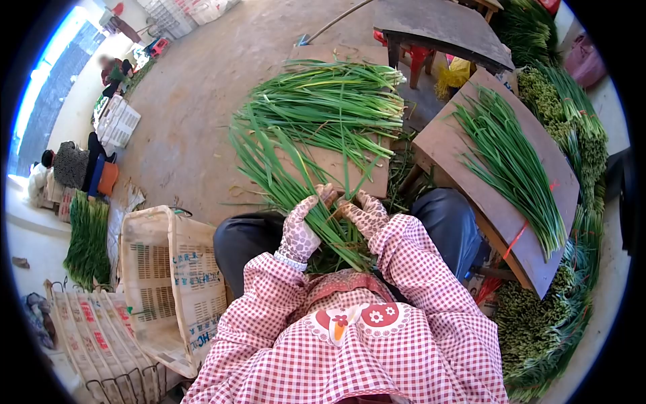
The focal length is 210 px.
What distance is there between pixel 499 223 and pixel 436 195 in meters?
0.19

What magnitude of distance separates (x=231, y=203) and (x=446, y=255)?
895 mm

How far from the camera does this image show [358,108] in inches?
18.02

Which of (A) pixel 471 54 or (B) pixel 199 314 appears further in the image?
(B) pixel 199 314

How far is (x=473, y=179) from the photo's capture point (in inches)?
14.64

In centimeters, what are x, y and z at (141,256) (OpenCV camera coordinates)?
(-92.0, 27.1, 73.2)

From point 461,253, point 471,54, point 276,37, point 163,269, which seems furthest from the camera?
point 276,37

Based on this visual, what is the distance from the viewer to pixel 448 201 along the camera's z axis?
350mm

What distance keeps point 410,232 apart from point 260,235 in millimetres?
310

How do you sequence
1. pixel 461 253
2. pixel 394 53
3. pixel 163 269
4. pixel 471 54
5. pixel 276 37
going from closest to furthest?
pixel 461 253, pixel 471 54, pixel 394 53, pixel 163 269, pixel 276 37

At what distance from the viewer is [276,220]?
485 mm

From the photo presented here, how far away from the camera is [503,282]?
1.917 ft

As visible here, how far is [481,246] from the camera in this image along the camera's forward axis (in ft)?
2.20

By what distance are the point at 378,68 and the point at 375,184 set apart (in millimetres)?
324

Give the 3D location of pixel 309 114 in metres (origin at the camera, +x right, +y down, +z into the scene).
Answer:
(-0.029, -0.229, 0.495)

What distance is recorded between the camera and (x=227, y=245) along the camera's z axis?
39.4cm

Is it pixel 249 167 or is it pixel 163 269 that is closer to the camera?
pixel 249 167

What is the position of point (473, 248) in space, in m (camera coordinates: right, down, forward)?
(0.321, 0.096, 0.339)

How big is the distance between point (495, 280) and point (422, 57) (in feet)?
3.36

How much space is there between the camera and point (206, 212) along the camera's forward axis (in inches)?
36.60

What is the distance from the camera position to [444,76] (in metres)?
0.77

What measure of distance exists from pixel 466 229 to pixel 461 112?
0.29 m
